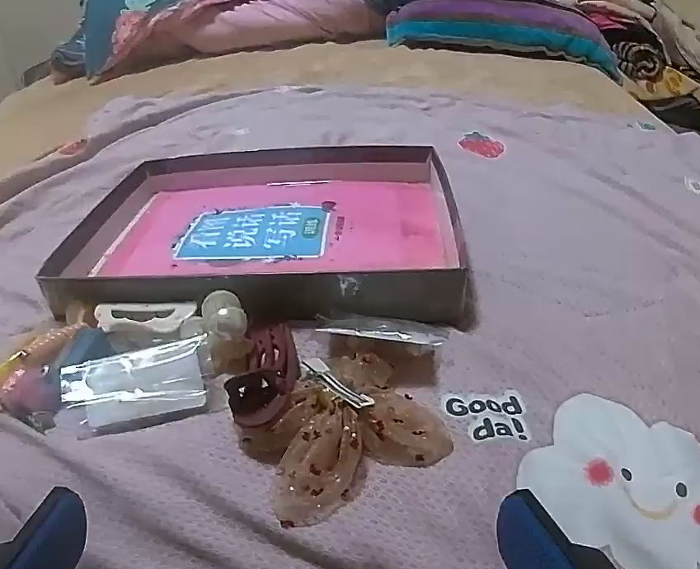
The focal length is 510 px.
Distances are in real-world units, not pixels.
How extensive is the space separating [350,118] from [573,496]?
1.889 ft

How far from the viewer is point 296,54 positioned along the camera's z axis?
1234 mm

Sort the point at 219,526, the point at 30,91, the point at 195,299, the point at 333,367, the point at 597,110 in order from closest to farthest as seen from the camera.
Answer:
1. the point at 219,526
2. the point at 333,367
3. the point at 195,299
4. the point at 597,110
5. the point at 30,91

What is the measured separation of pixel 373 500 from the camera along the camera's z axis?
0.724 feet

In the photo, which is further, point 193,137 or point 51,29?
point 51,29

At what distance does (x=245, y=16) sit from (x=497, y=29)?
2.270 feet

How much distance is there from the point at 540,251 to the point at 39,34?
117.65 inches

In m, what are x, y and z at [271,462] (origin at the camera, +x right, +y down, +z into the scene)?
(-0.038, 0.088, 0.238)

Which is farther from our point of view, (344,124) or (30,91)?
(30,91)

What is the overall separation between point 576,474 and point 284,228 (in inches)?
11.73

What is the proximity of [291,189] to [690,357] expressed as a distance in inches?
15.19

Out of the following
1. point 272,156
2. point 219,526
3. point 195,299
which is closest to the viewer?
point 219,526

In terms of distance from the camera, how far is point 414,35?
4.012 ft

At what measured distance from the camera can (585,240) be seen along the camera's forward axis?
15.97 inches

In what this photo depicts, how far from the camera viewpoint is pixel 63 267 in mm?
361

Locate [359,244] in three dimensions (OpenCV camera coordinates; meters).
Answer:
(0.007, -0.032, 0.400)

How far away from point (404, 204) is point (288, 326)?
0.192 metres

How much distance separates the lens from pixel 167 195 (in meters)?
0.513

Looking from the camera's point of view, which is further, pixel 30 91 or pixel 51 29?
pixel 51 29

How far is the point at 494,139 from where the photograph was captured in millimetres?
605

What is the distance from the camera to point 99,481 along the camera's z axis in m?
0.224

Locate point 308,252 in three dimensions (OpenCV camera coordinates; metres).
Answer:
(-0.032, -0.025, 0.395)

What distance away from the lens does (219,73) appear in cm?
111.3
